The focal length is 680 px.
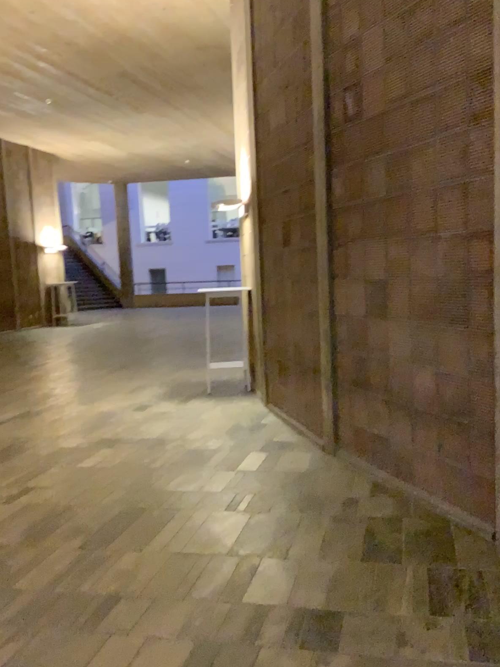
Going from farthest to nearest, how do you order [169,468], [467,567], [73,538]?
[169,468], [73,538], [467,567]

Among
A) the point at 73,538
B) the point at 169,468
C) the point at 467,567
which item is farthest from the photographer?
the point at 169,468

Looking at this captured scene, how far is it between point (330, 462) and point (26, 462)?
224 cm

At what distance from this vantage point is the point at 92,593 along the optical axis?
9.96 ft

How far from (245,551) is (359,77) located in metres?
3.00

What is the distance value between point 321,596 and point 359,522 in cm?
85

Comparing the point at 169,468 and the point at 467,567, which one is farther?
the point at 169,468

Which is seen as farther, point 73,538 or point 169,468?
point 169,468

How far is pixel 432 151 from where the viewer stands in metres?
3.67

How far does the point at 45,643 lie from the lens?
8.67 feet

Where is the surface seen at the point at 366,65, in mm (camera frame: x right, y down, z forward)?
(735, -1695, 4276)

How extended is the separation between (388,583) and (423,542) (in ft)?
1.65

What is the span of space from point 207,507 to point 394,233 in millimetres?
1995

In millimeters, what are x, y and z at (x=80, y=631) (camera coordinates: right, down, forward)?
(-680, 1191, 2722)

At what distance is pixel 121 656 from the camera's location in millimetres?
2526

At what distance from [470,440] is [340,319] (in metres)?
1.61

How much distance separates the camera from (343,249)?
15.7ft

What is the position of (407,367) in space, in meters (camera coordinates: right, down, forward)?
(0.95, 0.20, 4.07)

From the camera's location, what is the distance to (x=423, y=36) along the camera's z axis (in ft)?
12.0

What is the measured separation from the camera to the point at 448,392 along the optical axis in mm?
3686

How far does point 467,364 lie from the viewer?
351 cm

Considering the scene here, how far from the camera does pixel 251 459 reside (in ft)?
16.2
